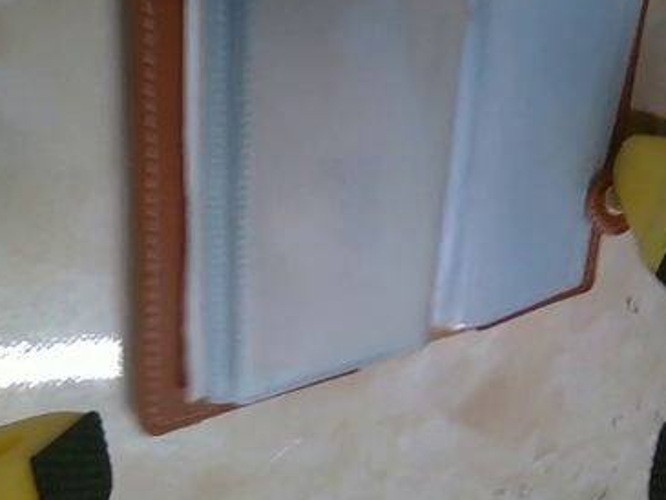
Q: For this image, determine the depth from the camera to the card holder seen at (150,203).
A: 14.3 cm.
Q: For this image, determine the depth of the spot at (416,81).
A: 16.2 cm.
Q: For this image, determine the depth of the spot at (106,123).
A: 13.4 cm.
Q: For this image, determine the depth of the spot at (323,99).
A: 14.9 cm.
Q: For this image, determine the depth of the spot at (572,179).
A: 20.9 cm.
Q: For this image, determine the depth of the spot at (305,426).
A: 19.2 cm.
